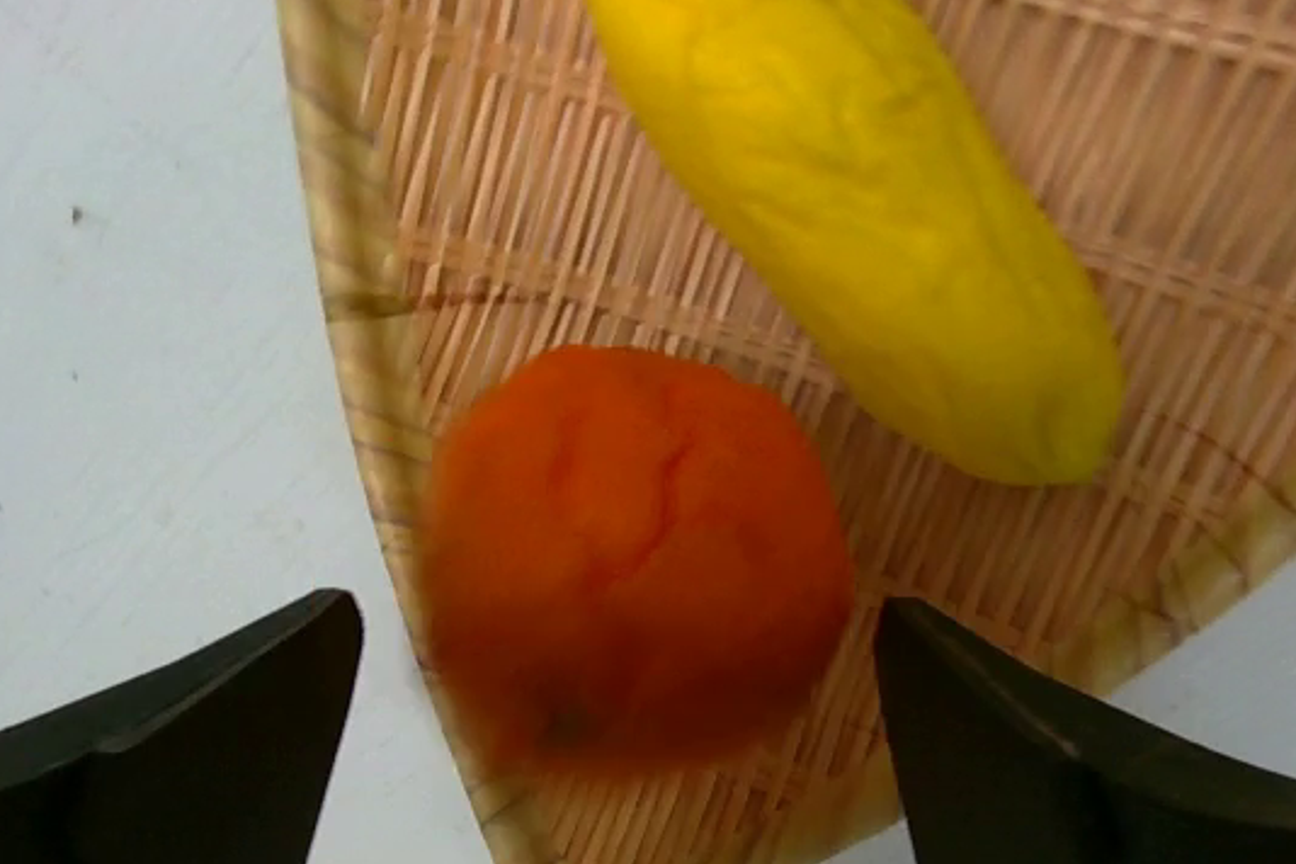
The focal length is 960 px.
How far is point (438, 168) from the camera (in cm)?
18.7
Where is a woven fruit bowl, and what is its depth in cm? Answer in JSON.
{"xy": [1207, 88], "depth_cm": 16.0}
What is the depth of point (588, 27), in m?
0.181
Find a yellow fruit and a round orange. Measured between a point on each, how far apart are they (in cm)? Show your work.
Yellow fruit: pixel (780, 76), depth ≈ 13.9 cm
Round orange: pixel (634, 571), depth ≈ 14.2 cm
Offset in the image plane ≈ 7.6 cm
Depth offset = 14.2 - 13.9 = 0.3 cm
Distance = sqrt(offset in the image plane^2 + depth offset^2) = sqrt(7.6^2 + 0.3^2) = 7.6 cm
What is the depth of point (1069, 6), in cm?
16.3
